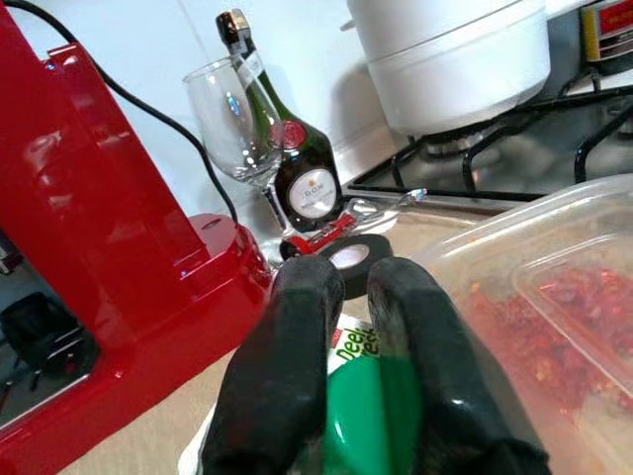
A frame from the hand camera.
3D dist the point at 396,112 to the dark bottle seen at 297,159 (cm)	14
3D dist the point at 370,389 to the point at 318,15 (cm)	58
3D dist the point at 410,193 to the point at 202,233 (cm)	21
